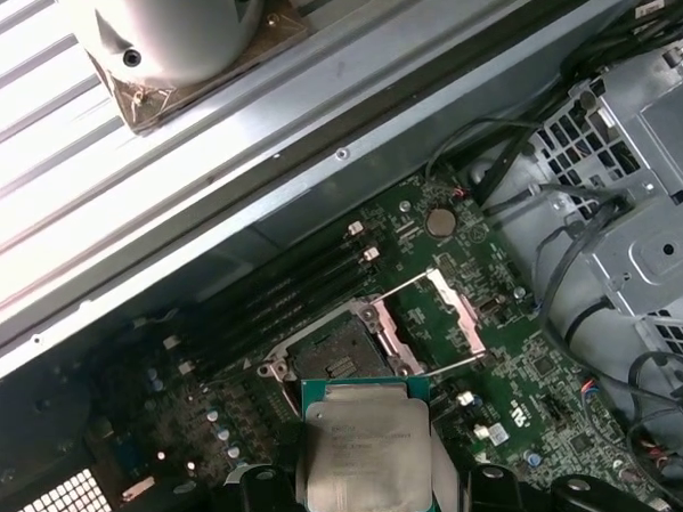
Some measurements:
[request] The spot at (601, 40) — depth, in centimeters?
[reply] 25.0
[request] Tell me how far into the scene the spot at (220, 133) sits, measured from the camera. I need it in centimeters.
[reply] 35.7
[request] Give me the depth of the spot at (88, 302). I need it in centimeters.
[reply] 17.4
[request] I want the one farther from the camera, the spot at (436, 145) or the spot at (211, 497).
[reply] spot at (436, 145)
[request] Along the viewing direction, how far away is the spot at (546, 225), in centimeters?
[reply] 33.5
